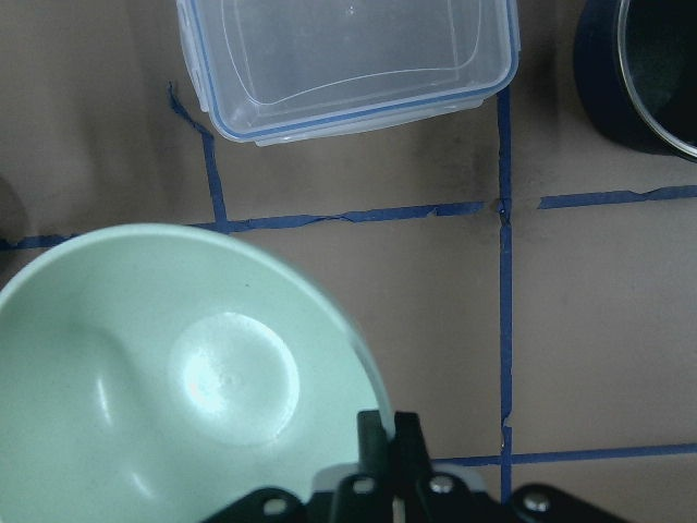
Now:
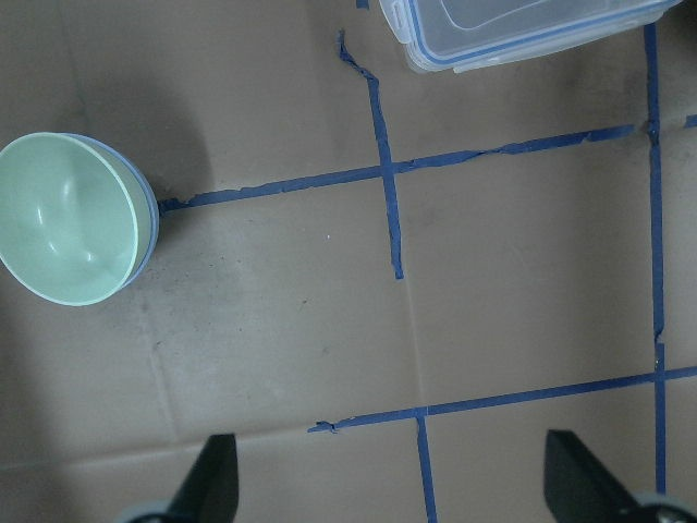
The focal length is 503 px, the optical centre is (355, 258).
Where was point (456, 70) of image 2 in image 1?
[259, 144]
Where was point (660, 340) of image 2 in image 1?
[507, 424]
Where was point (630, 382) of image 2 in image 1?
[474, 463]
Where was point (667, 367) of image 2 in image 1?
[513, 452]
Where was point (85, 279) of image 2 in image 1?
out of view
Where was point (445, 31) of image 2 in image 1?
[245, 103]
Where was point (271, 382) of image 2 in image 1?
hidden
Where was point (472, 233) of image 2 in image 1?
hidden
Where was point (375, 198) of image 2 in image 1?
hidden
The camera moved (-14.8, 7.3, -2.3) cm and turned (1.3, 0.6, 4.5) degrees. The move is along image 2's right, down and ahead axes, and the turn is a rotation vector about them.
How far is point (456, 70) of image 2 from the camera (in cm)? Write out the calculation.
Same point in image 1: (259, 144)
Lens distortion: small
With the camera's turn undone = (259, 144) rotated by (-1.3, -0.6, -4.5) degrees = (246, 164)
Parallax in x = 246 − 456 = -210 px
Pixels from centre = 246 − 355 = -109 px
Depth = (focal length × move right − pixels from centre × move ahead) ÷ parallax = (503 × (-14.8) − (-109) × (-2.3)) ÷ (-210) = (-7444.4 − 250.7) ÷ (-210) = -7695.1 ÷ (-210) = 36.6 cm
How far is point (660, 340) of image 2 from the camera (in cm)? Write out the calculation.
Same point in image 1: (507, 424)
Lens distortion: small
With the camera's turn undone = (507, 424) rotated by (-1.3, -0.6, -4.5) degrees = (515, 424)
Parallax in x = 515 − 660 = -145 px
Pixels from centre = 515 − 355 = 160 px
Depth = (focal length × move right − pixels from centre × move ahead) ÷ parallax = (503 × (-14.8) − 160 × (-2.3)) ÷ (-145) = (-7444.4 − (-368)) ÷ (-145) = -7076.4 ÷ (-145) = 48.8 cm
